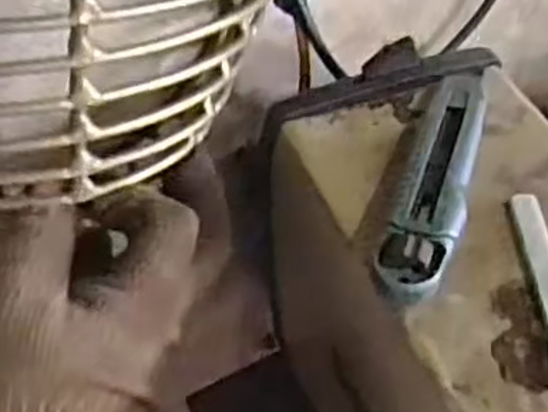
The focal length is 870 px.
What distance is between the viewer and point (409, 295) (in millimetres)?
338

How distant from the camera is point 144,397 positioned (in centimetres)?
36.7

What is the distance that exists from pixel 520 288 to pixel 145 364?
0.159 m

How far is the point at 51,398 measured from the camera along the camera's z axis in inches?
14.02

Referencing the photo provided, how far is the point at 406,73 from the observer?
0.447 m

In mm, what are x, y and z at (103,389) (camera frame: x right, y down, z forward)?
(-67, 73, 359)

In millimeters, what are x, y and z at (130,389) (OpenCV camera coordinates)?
(-57, 74, 363)

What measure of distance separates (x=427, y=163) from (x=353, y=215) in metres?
0.041

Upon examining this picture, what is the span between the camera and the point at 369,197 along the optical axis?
402mm

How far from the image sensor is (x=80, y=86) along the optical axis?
0.332m

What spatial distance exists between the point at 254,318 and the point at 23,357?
0.323 meters

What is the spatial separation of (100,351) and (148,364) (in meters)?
0.022

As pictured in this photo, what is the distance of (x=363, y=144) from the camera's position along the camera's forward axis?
0.426 metres

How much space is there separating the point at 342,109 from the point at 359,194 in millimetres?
61

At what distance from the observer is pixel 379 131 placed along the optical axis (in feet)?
1.415

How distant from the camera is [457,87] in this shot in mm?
430

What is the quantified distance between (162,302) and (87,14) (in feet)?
0.419

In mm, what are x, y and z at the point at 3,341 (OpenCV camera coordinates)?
(-105, 53, 356)
